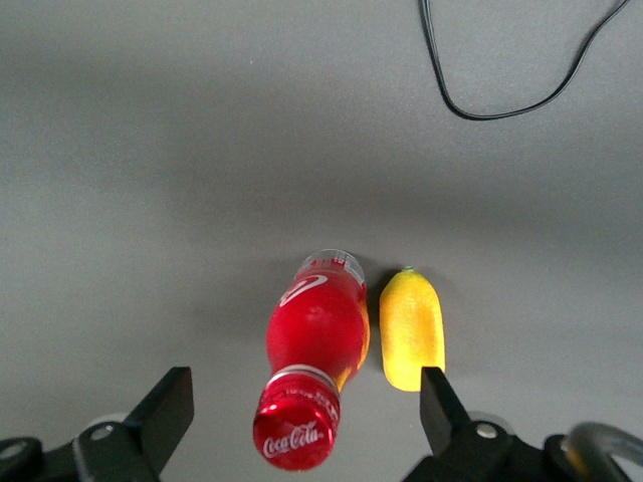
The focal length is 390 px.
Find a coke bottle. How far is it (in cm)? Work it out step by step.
Position in the image: (317, 335)
Endpoints: (268, 353), (360, 367)
Apparent size = sqrt((360 - 268)^2 + (367 - 353)^2) = 93 px
Physical size: about 4.2 cm
Distance from the camera = focal length * physical size / apparent size = 390 * 4.2 / 93 = 17.6 cm
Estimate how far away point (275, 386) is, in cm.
12.6
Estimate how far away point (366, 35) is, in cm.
26.8
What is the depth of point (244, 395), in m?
0.32
